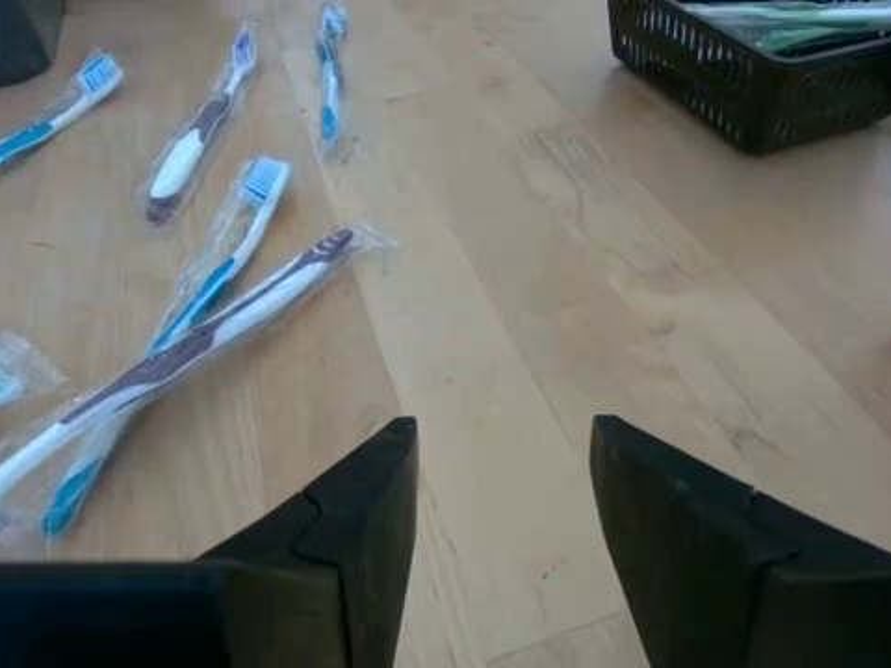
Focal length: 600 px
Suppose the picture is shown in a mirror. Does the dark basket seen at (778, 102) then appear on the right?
No
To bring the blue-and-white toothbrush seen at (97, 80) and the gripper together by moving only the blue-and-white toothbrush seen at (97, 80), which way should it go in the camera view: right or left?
Right
